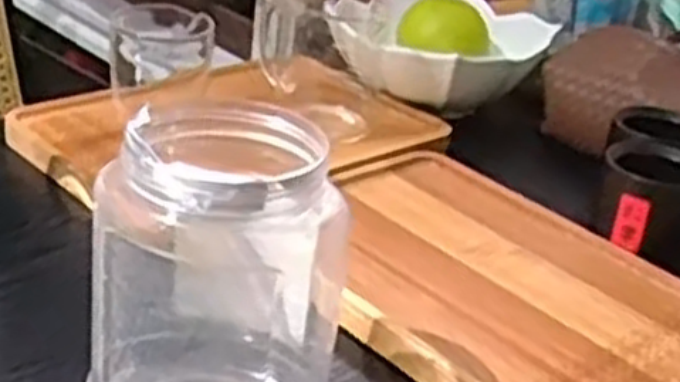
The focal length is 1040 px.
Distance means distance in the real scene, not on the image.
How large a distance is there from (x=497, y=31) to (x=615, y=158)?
0.24 meters

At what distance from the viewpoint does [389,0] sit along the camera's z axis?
3.168ft

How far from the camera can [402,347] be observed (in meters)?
0.56

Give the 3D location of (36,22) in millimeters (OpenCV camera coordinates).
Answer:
(-392, -219, 1329)

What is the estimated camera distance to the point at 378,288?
2.008 feet

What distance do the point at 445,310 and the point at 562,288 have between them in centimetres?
8.6

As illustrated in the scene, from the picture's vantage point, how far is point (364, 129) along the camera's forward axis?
82.2 cm

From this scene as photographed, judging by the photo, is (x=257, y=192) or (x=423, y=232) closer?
(x=257, y=192)

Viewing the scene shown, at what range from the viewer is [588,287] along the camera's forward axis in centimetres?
64.8

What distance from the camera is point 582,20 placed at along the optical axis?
0.92 metres

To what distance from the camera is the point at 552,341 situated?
587 millimetres

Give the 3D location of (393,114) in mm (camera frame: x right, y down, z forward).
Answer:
(43, -62, 849)

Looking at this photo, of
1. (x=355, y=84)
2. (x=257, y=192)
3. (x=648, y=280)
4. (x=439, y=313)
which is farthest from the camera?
(x=355, y=84)

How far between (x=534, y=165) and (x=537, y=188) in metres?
0.02

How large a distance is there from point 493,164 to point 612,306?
0.26 metres

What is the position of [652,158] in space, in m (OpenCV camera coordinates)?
(0.207, -0.021, 0.715)

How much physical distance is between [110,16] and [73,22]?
55mm

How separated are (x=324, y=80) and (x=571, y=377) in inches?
14.67

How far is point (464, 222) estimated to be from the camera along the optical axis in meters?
0.71

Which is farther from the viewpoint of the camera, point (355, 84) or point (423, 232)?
point (355, 84)

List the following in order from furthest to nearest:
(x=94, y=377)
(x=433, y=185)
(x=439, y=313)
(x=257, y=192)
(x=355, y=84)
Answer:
1. (x=355, y=84)
2. (x=433, y=185)
3. (x=439, y=313)
4. (x=94, y=377)
5. (x=257, y=192)

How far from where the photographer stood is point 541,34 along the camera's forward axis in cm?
90.5

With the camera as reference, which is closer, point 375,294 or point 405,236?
point 375,294
